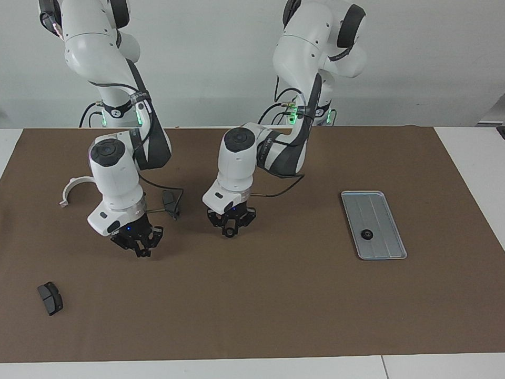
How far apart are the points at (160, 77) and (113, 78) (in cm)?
111.6
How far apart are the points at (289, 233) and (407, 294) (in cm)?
35.1
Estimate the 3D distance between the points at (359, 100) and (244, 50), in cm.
79.0
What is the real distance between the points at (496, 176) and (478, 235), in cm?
29.5
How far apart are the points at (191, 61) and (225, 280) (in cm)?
123.9
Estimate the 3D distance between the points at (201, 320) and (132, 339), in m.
0.176
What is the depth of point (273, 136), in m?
0.758
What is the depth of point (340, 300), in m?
0.866
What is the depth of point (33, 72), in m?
1.707
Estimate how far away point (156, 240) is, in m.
0.826
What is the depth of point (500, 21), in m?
1.604
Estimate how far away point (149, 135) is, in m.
0.725
